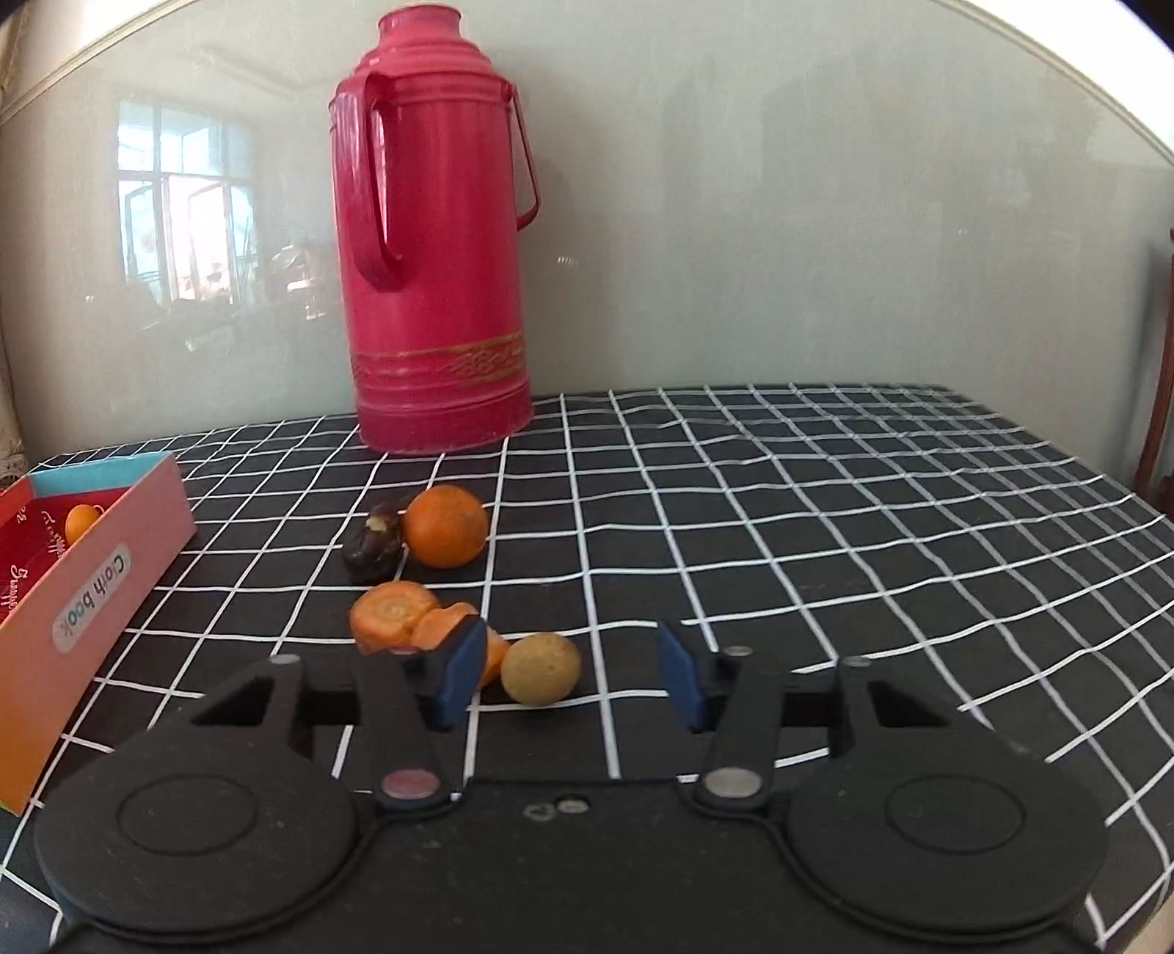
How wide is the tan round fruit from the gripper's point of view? 2.7 cm
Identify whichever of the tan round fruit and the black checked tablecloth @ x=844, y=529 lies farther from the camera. the black checked tablecloth
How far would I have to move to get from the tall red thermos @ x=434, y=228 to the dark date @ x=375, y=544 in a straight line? 22.0 cm
